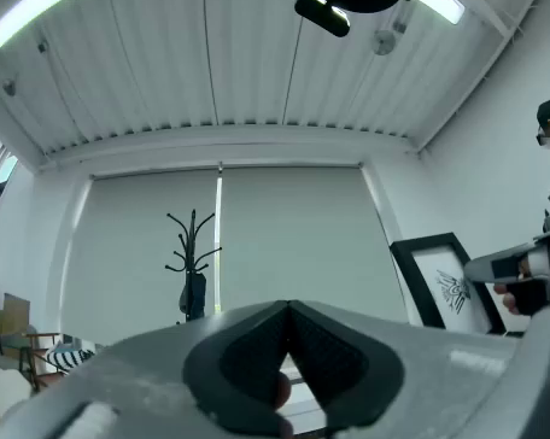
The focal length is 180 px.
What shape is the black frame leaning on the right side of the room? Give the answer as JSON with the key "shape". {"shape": "rectangular"}
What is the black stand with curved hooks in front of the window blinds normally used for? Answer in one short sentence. It is used for hanging up coats, hats and bags.
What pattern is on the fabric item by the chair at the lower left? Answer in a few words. Black and white stripes
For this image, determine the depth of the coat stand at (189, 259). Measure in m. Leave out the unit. 1.0
